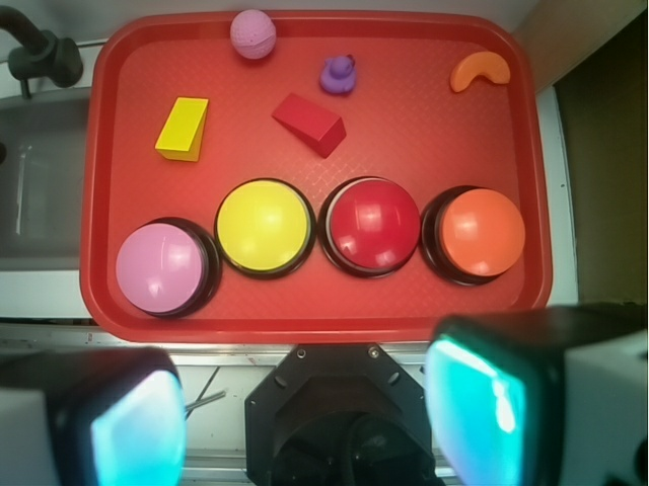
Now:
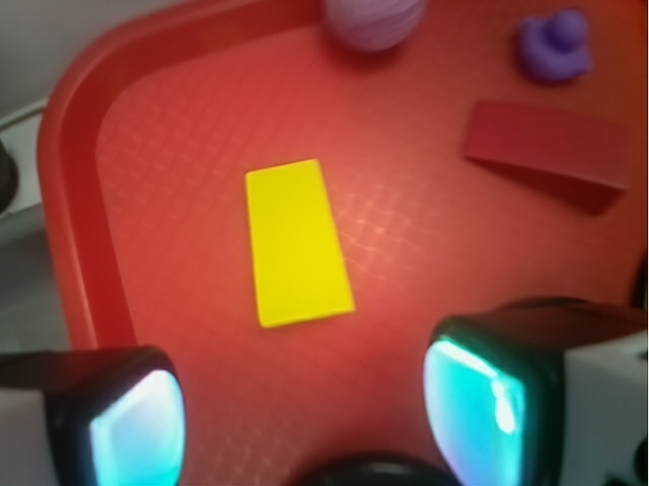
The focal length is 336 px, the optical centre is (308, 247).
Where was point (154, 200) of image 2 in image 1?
[137, 98]
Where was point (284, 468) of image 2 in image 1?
[151, 218]
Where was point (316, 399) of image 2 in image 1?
[173, 195]
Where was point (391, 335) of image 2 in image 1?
[212, 179]
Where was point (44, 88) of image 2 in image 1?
[106, 35]
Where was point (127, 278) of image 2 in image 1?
[116, 127]
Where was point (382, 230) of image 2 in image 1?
[225, 136]
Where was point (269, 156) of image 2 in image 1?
[190, 93]
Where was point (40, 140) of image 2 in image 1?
[98, 59]
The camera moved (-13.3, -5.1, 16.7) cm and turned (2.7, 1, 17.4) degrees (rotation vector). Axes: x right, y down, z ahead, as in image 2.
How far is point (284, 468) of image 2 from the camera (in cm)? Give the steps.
In image 1: (151, 218)
Lens distortion: too large to triangulate
Depth by eye ~ 12.0 cm
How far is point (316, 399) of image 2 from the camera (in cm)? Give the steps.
In image 1: (173, 195)
Lens distortion: small
Corrected for the turn = (173, 195) rotated by (-2.7, -1, -17.4) degrees = (160, 254)
Disparity in x = 160 - 316 = -156 px
Pixels from centre = 160 - 308 = -148 px
Depth = (focal length * move right - pixels from centre * move ahead) / disparity = (336 * (-13.3) - (-148) * 16.7) / (-156) = (-4468.8 - (-2471.6)) / (-156) = -1997.2 / (-156) = 12.8 cm
